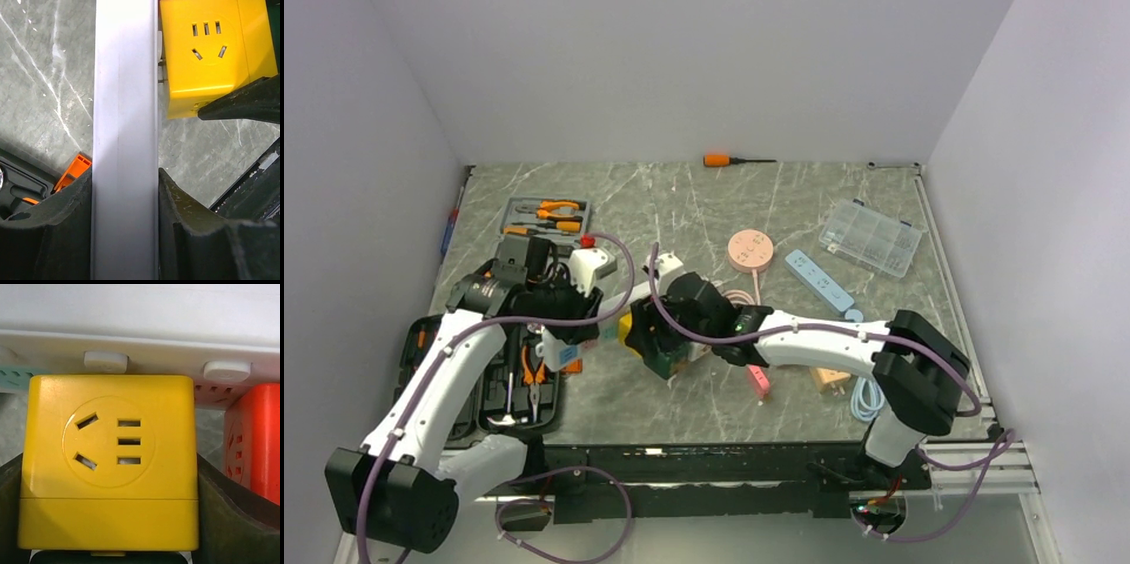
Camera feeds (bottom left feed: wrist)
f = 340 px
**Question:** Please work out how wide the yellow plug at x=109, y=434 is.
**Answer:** 57mm.

